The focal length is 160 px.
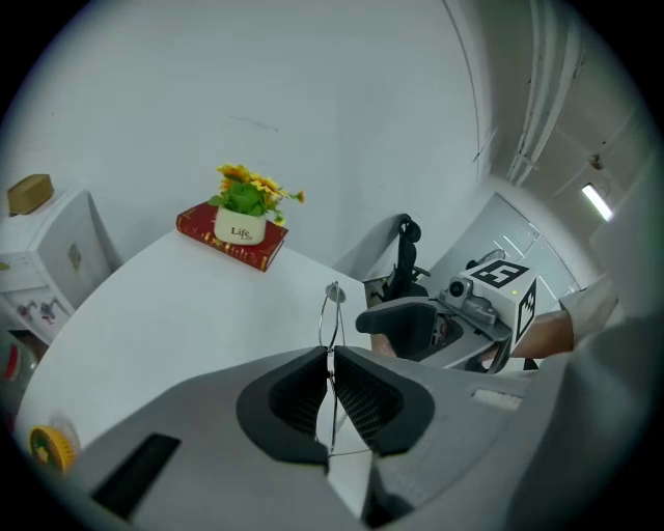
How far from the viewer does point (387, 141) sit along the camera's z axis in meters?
0.655

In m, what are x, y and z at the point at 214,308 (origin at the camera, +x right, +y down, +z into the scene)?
(-0.228, 0.080, 0.257)

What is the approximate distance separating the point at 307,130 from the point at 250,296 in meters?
0.583

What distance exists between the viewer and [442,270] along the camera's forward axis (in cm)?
278.4

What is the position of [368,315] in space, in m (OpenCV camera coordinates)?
(0.041, 0.055, 0.170)

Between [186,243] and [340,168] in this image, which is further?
[340,168]

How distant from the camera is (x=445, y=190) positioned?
4.498 ft

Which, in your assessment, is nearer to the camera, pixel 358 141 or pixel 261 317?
pixel 261 317

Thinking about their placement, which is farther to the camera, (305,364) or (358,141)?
(358,141)

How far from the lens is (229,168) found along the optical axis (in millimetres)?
272

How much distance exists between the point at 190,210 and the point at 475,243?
147.48 inches

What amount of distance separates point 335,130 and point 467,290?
688mm

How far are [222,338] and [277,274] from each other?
8.41 inches

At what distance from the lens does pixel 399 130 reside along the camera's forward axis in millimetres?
626

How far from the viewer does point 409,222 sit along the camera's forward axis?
118.7 centimetres

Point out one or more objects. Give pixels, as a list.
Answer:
- glasses (332, 312)
- white table (167, 333)

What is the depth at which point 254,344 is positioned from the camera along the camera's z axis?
0.253 meters

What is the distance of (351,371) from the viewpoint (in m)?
0.083
